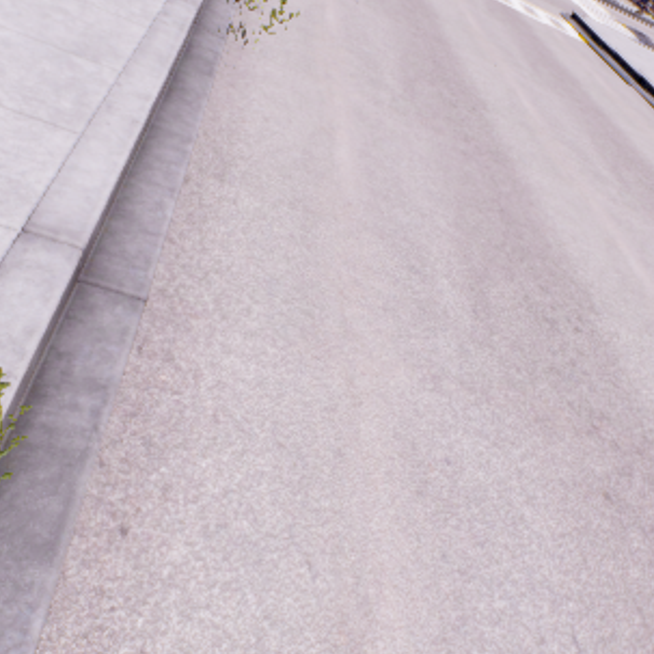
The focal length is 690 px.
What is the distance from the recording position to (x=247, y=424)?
3.75 meters

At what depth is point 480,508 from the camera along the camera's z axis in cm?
393

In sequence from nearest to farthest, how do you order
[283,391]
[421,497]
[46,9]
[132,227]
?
[421,497]
[283,391]
[132,227]
[46,9]

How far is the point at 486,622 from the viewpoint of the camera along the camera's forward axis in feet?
10.8

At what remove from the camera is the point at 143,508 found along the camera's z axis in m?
3.08

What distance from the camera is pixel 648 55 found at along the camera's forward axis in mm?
25676

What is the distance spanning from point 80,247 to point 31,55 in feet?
8.39

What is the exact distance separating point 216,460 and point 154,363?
0.73 meters

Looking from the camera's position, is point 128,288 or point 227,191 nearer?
point 128,288

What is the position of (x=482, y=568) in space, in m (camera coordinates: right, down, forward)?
(0.83, 1.30, 3.57)

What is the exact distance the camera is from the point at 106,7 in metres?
7.15

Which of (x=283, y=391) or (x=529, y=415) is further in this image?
(x=529, y=415)

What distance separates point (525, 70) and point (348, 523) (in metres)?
14.0

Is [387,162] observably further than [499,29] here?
No

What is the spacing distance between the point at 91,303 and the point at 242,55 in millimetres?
5559

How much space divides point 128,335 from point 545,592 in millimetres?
2665

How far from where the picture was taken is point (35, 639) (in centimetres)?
241

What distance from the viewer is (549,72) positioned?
16124 millimetres

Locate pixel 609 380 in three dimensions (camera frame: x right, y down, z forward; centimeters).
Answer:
(238, 48, 576)

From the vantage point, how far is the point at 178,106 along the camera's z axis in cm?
647

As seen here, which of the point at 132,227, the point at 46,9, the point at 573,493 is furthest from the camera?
the point at 46,9

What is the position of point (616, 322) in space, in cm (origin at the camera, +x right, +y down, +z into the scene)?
(283, -1, 675)

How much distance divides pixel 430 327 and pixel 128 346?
2.43 meters
